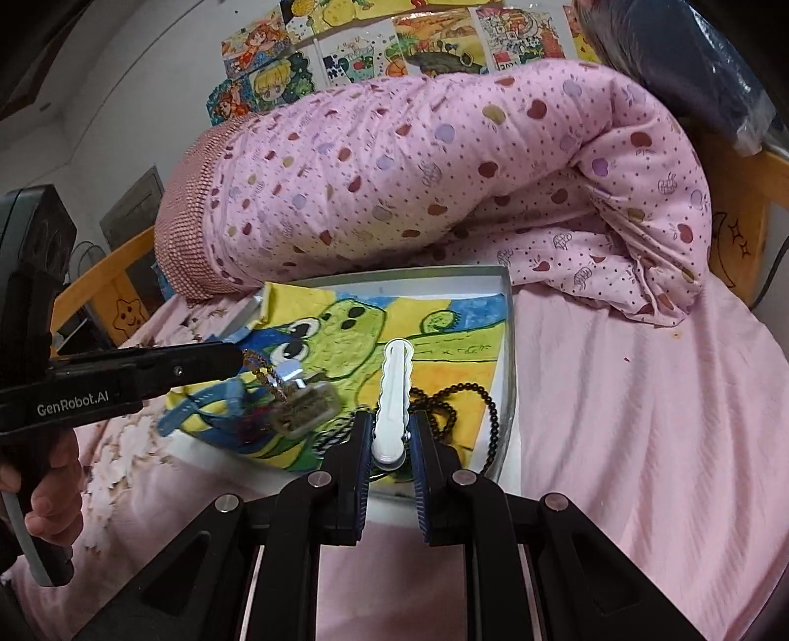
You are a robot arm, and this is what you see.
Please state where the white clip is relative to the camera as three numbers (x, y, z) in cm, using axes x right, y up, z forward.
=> (0.3, -2.3, 13.2)
